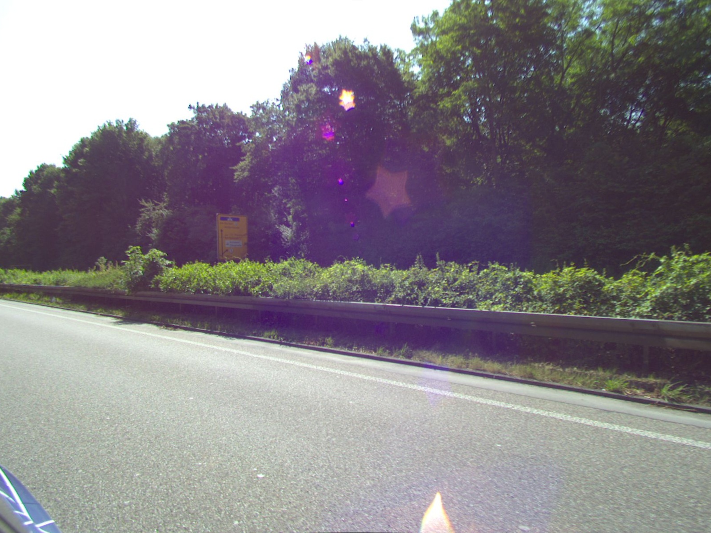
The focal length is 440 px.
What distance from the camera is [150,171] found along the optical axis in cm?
6650

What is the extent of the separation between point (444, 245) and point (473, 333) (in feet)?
65.7

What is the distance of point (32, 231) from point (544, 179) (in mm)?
83836

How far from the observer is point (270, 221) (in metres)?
44.7

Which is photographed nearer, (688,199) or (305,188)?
(688,199)

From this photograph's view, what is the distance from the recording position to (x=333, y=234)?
112ft

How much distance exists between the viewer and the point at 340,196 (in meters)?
36.0

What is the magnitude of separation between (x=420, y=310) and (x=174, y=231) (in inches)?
1726

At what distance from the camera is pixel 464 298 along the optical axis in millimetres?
7251

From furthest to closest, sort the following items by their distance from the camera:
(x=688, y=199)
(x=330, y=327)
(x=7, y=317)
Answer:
(x=688, y=199)
(x=7, y=317)
(x=330, y=327)

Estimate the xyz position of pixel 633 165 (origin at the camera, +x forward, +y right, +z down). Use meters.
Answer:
(23.19, 14.66, -5.15)

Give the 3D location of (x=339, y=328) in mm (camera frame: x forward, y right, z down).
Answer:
(9346, -325, 1271)

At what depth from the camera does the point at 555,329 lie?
232 inches

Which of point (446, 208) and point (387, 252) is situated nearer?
point (446, 208)

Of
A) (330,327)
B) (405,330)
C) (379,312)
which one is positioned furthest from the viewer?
(330,327)

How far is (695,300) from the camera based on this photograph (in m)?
5.24

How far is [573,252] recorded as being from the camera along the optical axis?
70.4 ft

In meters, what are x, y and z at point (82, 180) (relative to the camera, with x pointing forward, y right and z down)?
(64.48, -39.38, -11.99)

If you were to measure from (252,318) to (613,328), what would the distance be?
26.7 feet

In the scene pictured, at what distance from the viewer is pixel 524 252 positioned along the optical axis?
23547 mm

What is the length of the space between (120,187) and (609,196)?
6267 cm

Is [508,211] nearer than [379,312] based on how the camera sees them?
No

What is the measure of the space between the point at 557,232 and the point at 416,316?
57.7 ft
